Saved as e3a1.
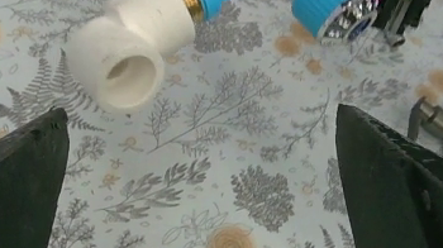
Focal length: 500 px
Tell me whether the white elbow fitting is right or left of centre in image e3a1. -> left
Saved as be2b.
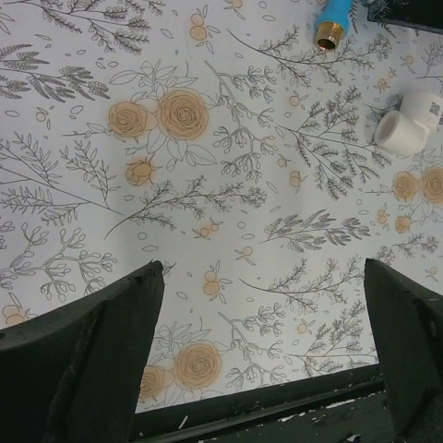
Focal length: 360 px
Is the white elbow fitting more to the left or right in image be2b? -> right
